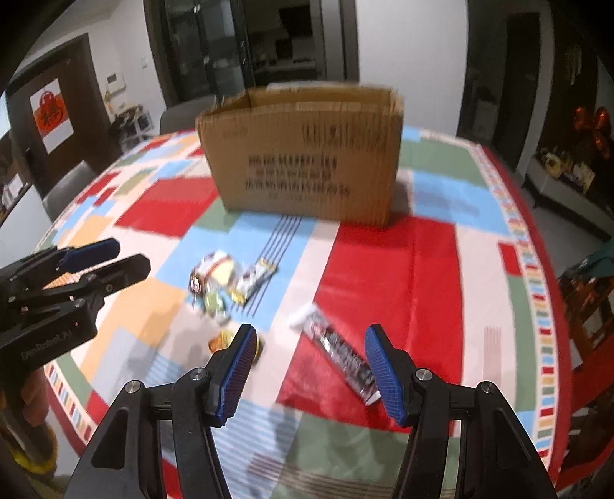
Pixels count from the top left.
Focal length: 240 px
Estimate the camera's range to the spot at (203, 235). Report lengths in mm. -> About 311 mm.
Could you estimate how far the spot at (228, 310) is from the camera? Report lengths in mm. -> Somewhere near 234 mm.
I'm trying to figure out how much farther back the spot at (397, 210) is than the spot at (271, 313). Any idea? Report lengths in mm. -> The spot at (397, 210) is farther by 81 mm.
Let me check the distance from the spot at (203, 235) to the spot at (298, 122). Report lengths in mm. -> Roughly 204 mm in a straight line.
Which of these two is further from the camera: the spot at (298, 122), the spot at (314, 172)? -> the spot at (314, 172)
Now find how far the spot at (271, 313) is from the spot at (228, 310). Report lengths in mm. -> I'd say 47 mm.
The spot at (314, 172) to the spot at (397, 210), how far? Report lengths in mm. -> Straight line: 136 mm.
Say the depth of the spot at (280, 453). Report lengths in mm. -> Around 145 mm.
